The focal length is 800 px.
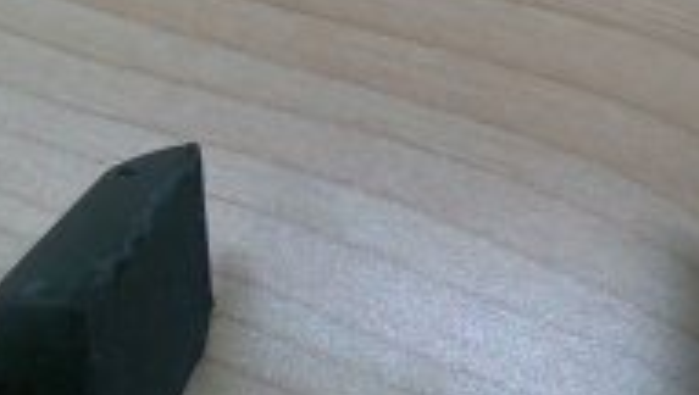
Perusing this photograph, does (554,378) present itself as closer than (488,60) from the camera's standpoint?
Yes

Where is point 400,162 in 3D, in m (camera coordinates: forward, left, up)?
(0.117, -0.008, 0.005)

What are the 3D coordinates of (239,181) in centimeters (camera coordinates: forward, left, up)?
(11.8, 1.6, 0.3)

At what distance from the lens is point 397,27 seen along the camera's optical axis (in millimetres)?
128

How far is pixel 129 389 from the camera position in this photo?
74 millimetres

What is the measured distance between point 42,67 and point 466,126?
6.8cm

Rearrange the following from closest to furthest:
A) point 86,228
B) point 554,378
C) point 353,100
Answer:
point 86,228 < point 554,378 < point 353,100

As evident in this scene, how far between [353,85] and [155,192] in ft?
0.161

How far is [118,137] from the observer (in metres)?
0.122

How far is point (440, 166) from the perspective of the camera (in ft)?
0.383

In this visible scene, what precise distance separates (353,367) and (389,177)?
0.028 m

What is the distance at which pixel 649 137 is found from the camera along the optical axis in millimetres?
116

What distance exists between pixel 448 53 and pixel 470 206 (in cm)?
2.7

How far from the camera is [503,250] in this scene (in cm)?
11.0

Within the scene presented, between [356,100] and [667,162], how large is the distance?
47 mm

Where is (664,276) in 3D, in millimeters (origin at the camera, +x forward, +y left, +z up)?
(107, -43, -11)

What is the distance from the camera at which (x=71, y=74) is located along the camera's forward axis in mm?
128

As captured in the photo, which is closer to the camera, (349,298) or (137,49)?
(349,298)

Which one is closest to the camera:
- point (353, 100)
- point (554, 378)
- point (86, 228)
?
point (86, 228)

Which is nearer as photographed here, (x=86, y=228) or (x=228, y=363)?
(x=86, y=228)

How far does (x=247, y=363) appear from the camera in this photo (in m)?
0.106

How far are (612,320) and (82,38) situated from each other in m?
0.093

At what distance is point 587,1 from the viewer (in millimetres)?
128
